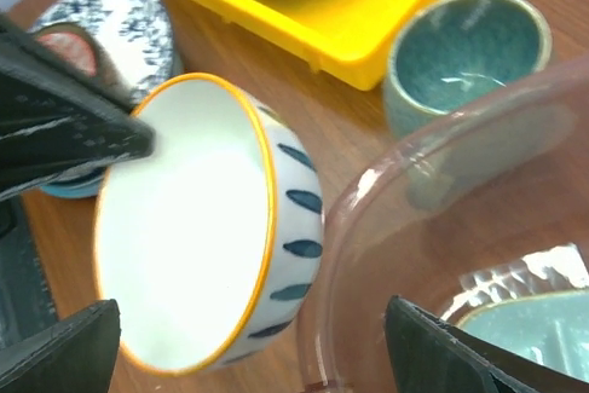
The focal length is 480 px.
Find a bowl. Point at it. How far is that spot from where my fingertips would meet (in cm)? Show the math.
Where the fingertips would meet: at (250, 309), depth ≈ 14.9 cm
Bowl: at (209, 225), depth ≈ 20.3 cm
Ahead = object depth − fingertip depth = 20.3 − 14.9 = 5.4 cm
Right of the fingertips ≈ -1.8 cm
Down from the fingertips ≈ -2.9 cm
Straight-line distance = √(ahead² + right² + down²) = √(5.4² + (-1.8)² + (-2.9)²) = 6.4 cm
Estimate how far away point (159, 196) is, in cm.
21.5
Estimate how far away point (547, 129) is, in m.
0.206
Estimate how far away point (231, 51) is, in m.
0.476
